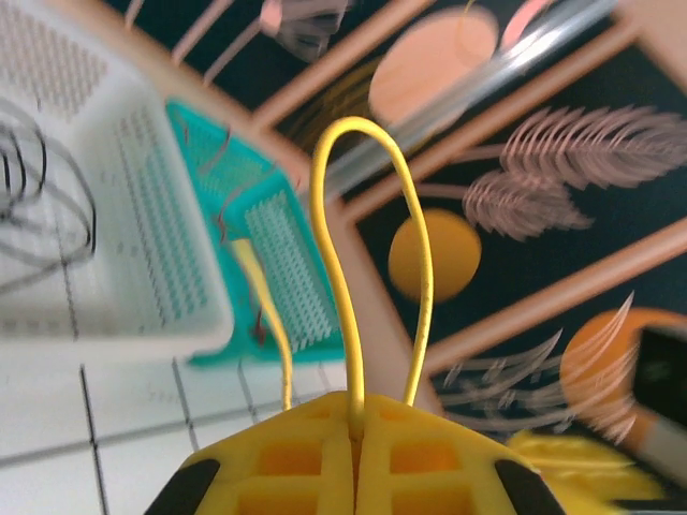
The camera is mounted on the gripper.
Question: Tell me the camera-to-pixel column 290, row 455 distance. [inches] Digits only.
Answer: 2.8

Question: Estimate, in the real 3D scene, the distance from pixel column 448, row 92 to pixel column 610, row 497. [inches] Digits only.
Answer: 32.0

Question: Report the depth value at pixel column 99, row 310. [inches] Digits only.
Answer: 15.5

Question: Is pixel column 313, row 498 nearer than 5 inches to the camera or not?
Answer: Yes.

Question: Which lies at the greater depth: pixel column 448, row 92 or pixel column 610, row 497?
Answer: pixel column 448, row 92

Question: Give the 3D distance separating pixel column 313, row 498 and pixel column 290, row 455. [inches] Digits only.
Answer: 0.6

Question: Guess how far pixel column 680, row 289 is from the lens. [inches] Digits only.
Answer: 25.2

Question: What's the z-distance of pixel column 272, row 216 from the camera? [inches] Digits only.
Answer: 27.6

